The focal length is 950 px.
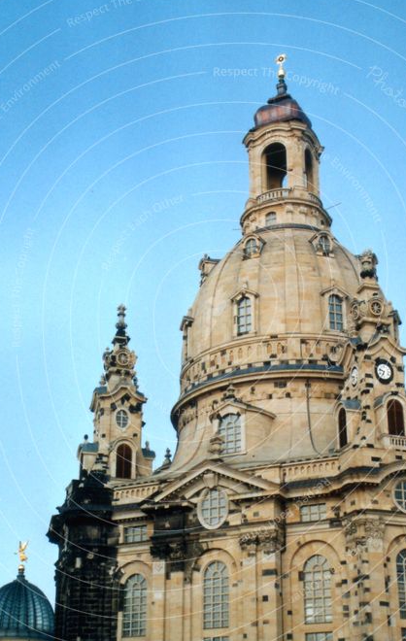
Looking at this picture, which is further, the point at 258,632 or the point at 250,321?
the point at 250,321

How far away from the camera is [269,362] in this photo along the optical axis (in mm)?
65779

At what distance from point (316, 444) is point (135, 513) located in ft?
40.9

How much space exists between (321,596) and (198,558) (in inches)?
311

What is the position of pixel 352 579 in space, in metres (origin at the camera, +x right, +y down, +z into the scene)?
(8.34, 14.48, 53.03)

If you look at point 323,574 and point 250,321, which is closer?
point 323,574

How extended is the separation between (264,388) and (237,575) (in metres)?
14.1

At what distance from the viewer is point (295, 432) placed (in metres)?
62.5

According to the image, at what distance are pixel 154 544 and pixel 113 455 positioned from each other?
30.5 ft

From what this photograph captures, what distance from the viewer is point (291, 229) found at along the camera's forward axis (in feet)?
242

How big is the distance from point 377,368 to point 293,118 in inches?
1138

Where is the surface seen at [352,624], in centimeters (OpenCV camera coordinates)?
(816, 1662, 5183)

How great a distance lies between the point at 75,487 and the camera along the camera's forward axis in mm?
62933

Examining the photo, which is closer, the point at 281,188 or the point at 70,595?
the point at 70,595

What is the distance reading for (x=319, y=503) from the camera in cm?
5637

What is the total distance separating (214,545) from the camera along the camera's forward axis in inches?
2262

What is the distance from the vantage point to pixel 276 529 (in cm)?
5563

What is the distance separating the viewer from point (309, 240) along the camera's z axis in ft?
236

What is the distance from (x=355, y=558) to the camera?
5318cm

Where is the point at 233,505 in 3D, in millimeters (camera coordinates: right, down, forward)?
(1851, 11196, 57520)

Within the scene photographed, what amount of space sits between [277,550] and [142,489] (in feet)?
35.2
